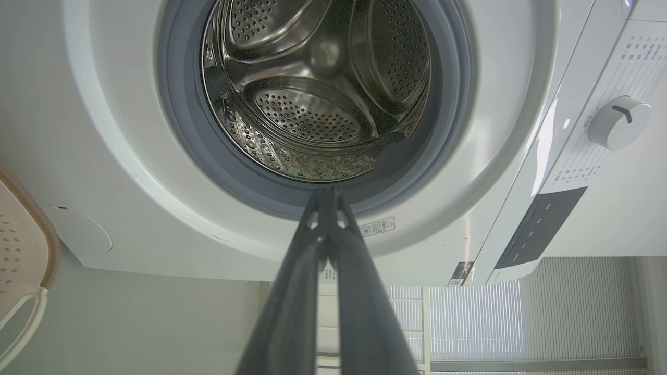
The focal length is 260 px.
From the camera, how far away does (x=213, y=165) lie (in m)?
0.334

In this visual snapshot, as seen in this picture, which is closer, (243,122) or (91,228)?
(91,228)

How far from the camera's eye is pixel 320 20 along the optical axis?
1.845ft

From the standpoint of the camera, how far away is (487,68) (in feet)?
0.839

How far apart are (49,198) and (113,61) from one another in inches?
10.23

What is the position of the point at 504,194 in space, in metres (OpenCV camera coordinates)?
(0.220, 0.021, 0.322)

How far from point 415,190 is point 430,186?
0.020 meters

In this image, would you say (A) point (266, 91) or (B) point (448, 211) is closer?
(B) point (448, 211)

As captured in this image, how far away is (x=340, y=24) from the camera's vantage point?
562mm

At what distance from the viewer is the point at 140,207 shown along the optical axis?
14.08 inches

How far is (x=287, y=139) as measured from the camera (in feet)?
2.380

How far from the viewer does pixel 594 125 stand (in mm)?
263

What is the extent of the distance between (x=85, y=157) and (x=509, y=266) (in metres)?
0.635

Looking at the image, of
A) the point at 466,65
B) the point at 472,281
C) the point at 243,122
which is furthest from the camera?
the point at 243,122

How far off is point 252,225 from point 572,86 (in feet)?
1.404

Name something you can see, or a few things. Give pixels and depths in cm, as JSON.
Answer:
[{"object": "bare drum", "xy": [312, 104], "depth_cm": 67.7}]

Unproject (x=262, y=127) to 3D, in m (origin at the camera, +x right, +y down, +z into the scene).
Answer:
(-0.187, -0.138, 0.689)

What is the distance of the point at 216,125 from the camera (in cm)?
37.6
